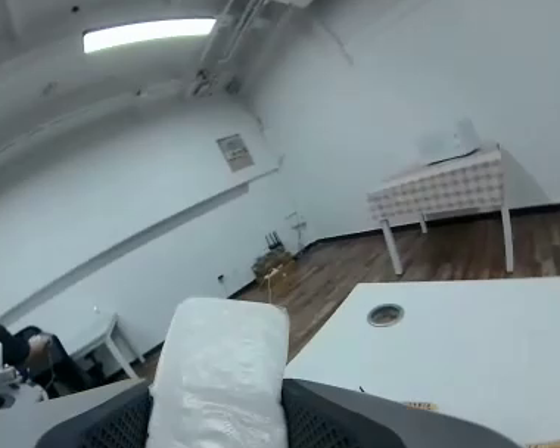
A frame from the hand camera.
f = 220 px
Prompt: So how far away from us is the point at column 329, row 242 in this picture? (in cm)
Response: 358.6 cm

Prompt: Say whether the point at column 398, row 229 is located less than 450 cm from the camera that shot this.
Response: Yes

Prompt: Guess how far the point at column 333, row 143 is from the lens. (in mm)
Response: 2955 mm

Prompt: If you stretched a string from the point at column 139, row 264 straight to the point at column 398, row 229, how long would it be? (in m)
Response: 3.191 m

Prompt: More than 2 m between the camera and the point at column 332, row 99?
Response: Yes

